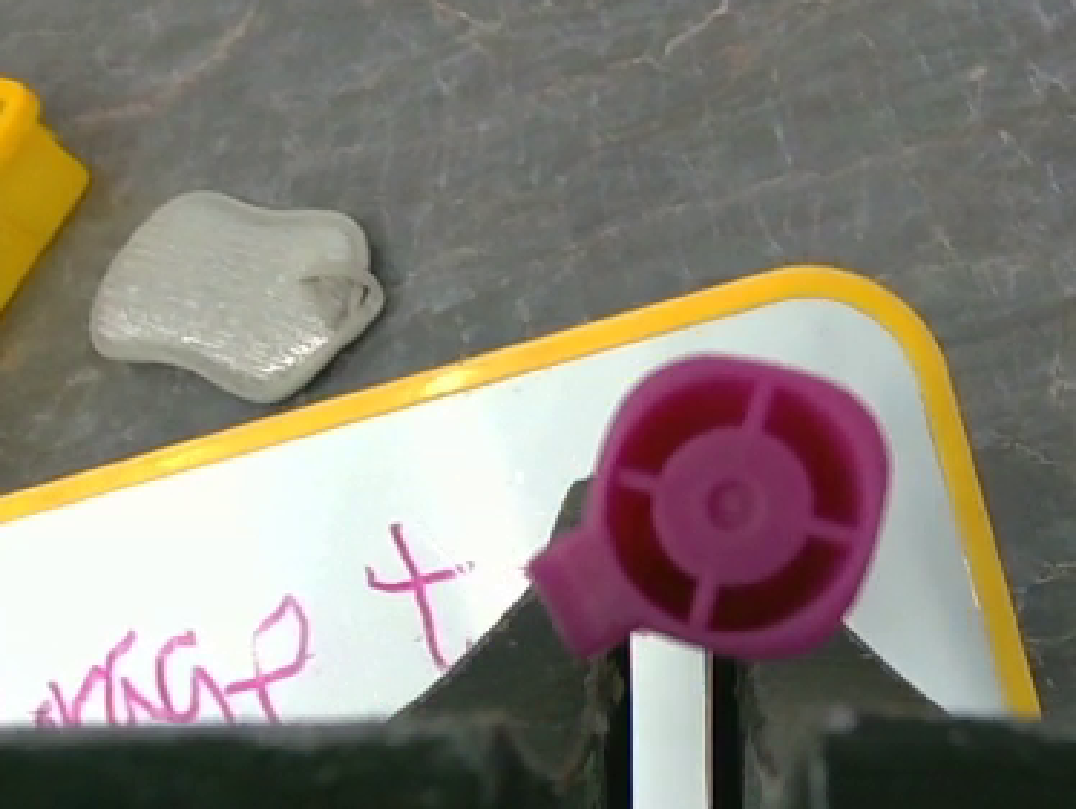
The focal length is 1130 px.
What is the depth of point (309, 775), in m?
0.034
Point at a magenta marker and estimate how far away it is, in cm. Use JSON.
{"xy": [726, 502], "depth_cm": 7.0}
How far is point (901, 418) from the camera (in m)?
0.202
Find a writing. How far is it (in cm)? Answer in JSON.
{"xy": [96, 680], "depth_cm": 24.8}
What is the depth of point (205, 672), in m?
0.242
